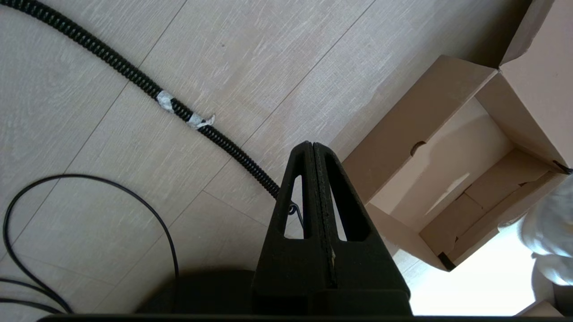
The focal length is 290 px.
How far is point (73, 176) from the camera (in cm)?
50.5
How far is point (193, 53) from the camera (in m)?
0.44
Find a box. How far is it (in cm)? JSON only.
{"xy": [462, 157], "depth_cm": 64.0}
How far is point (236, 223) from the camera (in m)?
0.62
